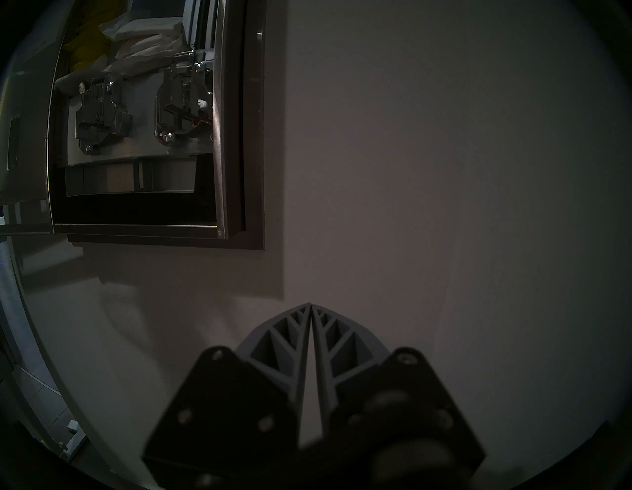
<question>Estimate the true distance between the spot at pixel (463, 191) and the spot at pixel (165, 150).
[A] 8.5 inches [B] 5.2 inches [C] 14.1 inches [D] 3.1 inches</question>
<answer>[C]</answer>
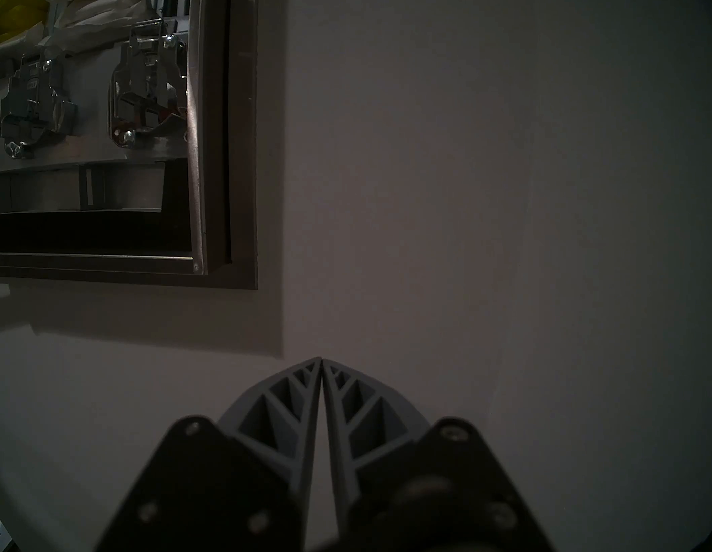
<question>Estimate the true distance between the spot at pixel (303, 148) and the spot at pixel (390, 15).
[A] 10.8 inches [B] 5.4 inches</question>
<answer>[B]</answer>
